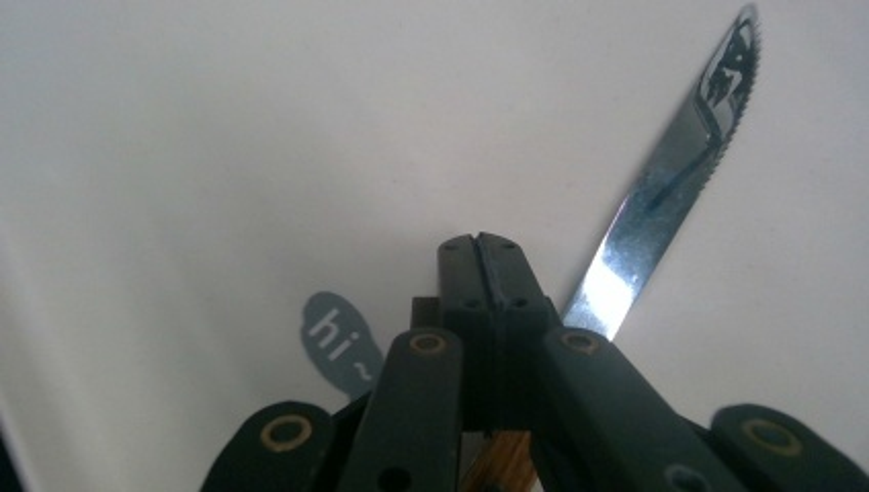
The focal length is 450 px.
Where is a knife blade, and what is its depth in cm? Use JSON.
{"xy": [679, 165], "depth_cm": 11.8}
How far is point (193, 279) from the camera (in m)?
0.13
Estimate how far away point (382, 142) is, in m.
0.13
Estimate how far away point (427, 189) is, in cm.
12.5
